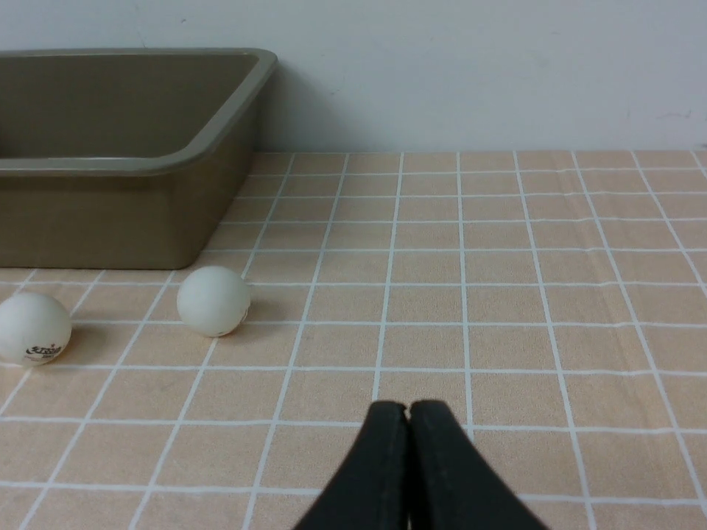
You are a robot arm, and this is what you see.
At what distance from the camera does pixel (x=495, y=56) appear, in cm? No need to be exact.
53 cm
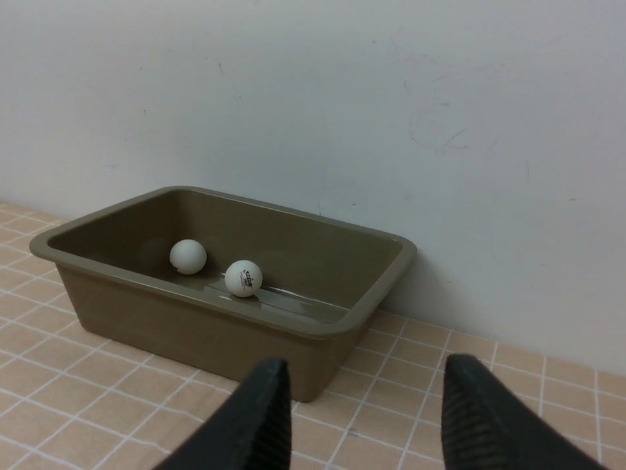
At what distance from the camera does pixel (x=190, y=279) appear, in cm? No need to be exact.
68 cm
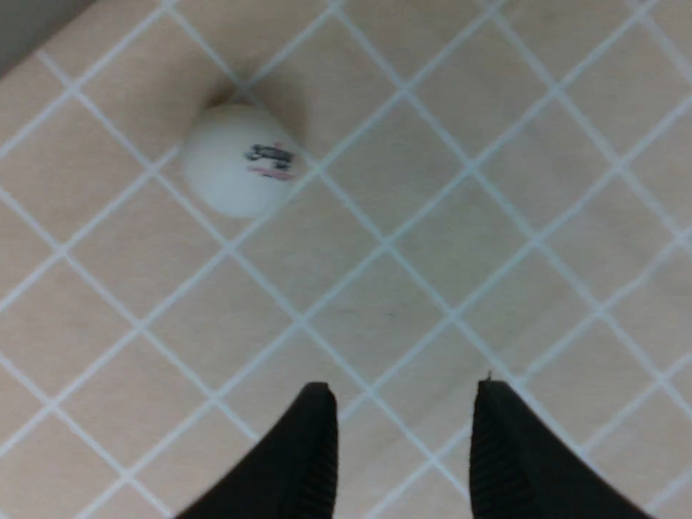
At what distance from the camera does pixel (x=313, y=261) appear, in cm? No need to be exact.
26 cm
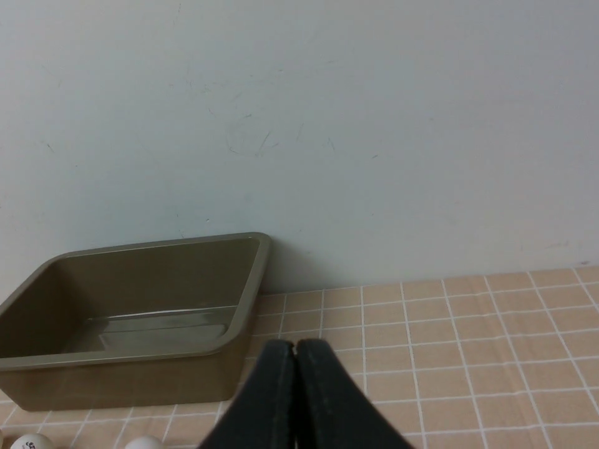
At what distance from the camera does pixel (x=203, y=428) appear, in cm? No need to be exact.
53 cm
